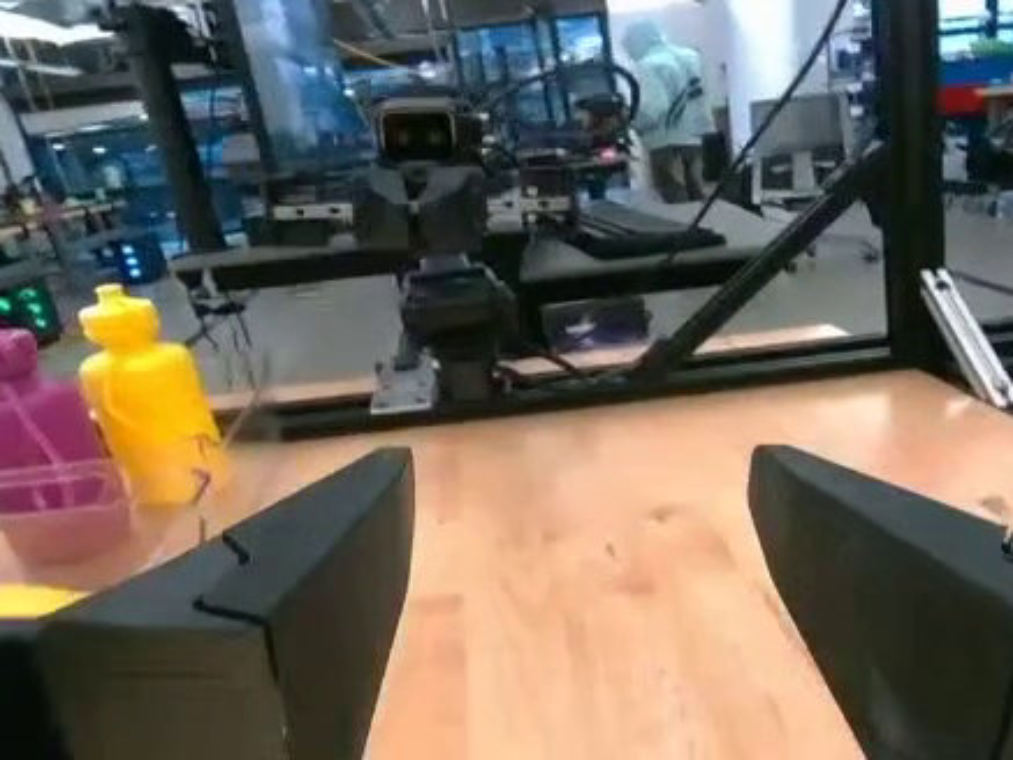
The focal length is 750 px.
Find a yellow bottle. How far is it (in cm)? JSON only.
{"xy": [140, 376], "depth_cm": 56.6}
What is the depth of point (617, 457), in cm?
62.8
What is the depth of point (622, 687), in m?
0.369
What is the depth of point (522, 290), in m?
1.009
